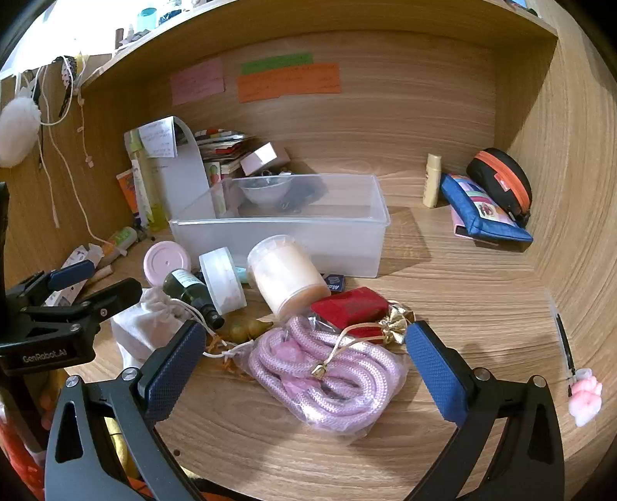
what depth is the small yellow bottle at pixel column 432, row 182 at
About 37.8 cm

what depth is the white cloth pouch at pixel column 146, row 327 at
About 15.0 cm

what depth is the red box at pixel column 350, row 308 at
About 19.2 cm

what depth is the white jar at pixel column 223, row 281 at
About 20.4 cm

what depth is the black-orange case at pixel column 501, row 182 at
About 25.6 cm

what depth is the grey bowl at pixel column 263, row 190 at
About 39.4 cm

